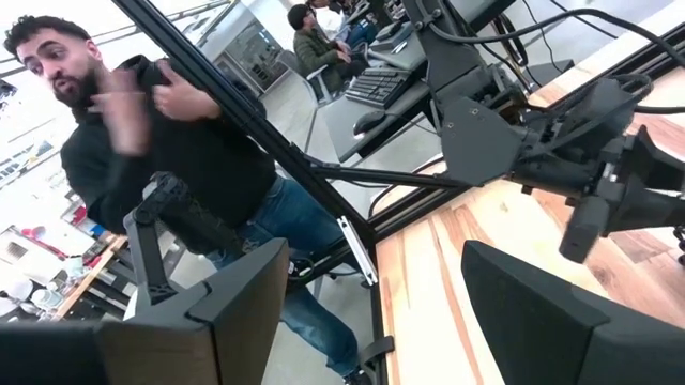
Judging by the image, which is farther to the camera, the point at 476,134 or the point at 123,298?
the point at 123,298

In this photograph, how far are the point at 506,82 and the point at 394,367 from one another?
1.416 feet

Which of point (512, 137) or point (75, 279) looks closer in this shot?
point (512, 137)

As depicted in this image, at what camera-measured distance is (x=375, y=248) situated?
30.31 inches

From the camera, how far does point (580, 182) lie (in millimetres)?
297

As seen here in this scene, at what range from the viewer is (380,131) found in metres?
1.044

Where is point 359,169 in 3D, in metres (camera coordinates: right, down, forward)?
(0.033, -0.049, 0.689)

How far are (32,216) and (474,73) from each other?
435.7 cm

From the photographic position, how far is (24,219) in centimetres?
329.6

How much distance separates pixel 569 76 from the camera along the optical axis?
0.711m

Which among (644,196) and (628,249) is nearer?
(644,196)

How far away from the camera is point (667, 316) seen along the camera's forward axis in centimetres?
35.9

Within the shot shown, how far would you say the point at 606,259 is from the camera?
0.434 m

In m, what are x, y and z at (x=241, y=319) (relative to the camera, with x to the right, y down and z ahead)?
(-0.021, 0.025, 0.070)

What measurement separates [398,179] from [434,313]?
262 millimetres

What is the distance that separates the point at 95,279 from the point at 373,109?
2989mm

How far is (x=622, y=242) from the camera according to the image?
1.429ft
